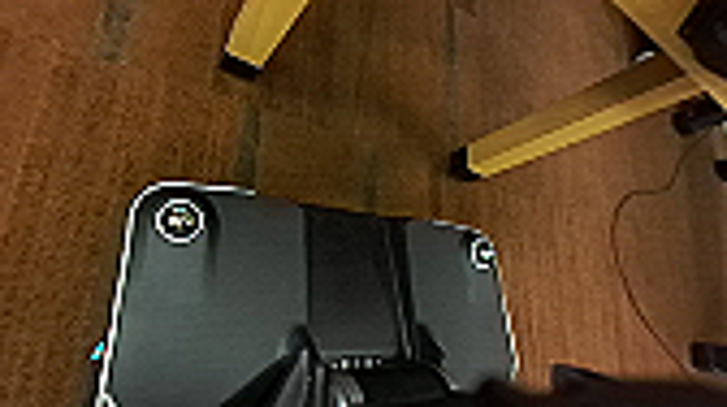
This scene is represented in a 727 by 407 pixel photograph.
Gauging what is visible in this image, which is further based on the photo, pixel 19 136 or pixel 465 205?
pixel 465 205

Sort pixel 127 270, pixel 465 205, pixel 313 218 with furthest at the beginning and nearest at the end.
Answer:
pixel 465 205
pixel 313 218
pixel 127 270

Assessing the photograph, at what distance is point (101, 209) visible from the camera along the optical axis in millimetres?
698

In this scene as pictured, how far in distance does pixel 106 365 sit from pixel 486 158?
96.5 centimetres

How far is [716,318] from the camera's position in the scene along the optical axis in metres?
2.00

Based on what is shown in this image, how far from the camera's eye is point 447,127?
4.117 ft

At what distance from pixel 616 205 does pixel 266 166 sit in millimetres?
1594

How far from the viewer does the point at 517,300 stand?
4.094 ft

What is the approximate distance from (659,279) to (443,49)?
4.811 ft

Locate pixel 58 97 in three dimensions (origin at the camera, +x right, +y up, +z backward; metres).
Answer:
(-0.552, 0.193, -0.711)

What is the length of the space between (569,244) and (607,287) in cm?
27.6

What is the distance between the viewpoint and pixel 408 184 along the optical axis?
1115 mm

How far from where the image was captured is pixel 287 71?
98.0 centimetres

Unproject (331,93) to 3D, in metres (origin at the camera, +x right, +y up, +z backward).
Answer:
(-0.085, 0.293, -1.039)

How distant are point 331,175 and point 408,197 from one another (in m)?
0.25

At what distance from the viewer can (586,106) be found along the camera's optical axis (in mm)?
892

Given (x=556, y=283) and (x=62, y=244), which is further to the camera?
(x=556, y=283)

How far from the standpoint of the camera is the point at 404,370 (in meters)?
0.53

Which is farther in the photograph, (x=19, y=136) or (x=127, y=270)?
(x=19, y=136)

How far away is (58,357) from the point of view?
61.6cm

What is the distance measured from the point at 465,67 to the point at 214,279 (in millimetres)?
1177

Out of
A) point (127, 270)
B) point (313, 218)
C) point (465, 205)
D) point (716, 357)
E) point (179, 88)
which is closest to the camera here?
point (127, 270)

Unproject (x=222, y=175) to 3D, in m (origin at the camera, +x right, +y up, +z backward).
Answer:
(-0.297, 0.060, -0.830)
